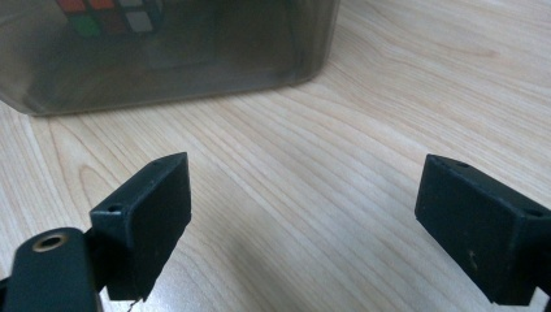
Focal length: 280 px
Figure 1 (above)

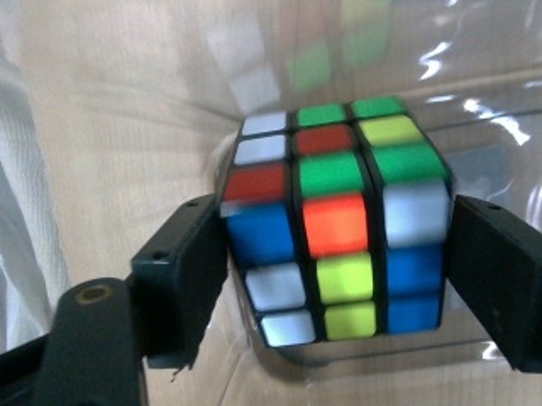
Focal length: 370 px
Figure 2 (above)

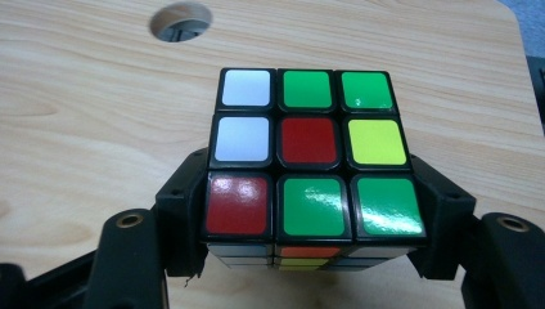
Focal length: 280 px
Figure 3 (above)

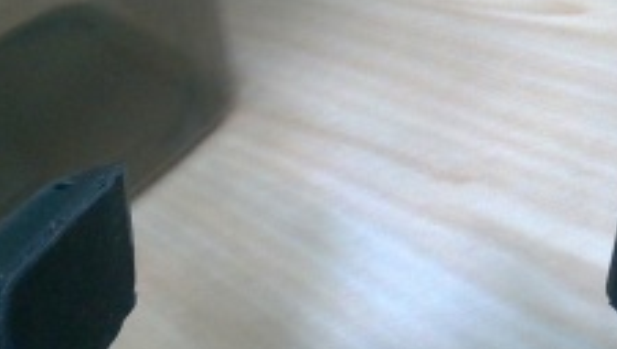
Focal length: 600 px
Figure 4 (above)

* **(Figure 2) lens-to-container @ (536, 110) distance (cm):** 14.5
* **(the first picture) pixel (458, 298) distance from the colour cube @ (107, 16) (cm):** 18.1
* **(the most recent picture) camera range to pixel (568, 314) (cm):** 14.8
